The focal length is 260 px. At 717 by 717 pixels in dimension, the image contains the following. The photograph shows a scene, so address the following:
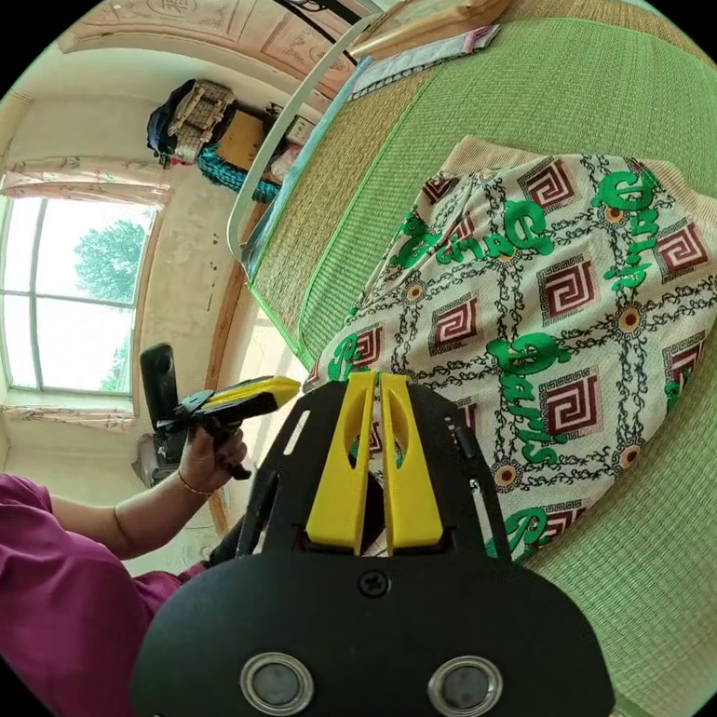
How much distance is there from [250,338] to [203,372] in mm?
1253

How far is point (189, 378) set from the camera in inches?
123.80

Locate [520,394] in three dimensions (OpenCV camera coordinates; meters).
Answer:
(0.131, 0.027, 0.184)

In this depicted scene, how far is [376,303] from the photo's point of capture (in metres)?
0.293

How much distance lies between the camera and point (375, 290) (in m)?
0.300

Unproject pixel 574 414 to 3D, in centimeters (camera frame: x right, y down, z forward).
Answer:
(16.1, 3.8, 15.0)

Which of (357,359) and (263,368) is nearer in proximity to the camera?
(357,359)

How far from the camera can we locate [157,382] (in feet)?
0.815

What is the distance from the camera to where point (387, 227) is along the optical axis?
32.4 centimetres

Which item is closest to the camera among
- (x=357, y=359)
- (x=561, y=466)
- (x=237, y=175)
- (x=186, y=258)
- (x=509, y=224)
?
(x=561, y=466)

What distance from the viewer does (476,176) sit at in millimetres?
233

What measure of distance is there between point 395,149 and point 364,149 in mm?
98

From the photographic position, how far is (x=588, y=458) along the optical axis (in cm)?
13.3

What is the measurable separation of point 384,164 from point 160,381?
435mm

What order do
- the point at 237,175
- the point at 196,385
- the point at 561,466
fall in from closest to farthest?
the point at 561,466 → the point at 237,175 → the point at 196,385

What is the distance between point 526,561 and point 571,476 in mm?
85

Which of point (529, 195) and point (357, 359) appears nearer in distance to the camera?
point (529, 195)

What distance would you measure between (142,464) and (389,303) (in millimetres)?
4176

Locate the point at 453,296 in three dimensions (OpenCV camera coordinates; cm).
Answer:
(8.9, -6.0, 23.6)

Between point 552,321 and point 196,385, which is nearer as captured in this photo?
point 552,321

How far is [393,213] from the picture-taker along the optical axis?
0.322m

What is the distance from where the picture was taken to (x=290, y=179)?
24.59 inches

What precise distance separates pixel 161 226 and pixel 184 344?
57.32 inches
